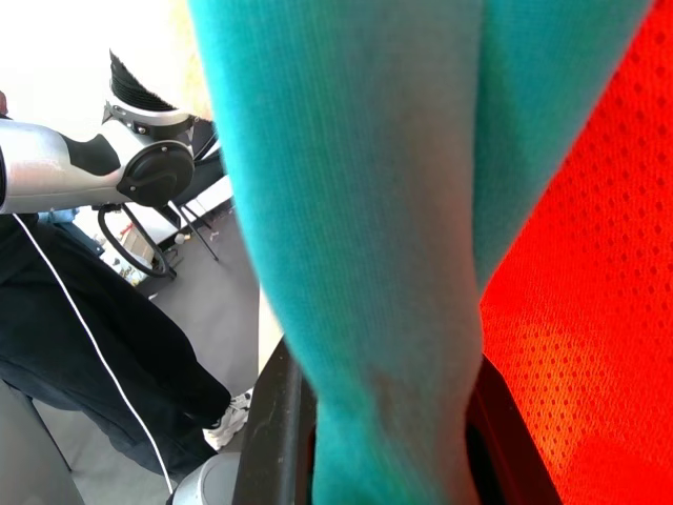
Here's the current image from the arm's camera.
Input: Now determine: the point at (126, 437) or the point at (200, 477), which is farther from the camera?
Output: point at (126, 437)
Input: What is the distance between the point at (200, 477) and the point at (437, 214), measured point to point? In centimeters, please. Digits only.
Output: 36.6
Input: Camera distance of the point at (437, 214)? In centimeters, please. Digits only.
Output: 5.7
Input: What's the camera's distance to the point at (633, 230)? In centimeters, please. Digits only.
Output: 12.3
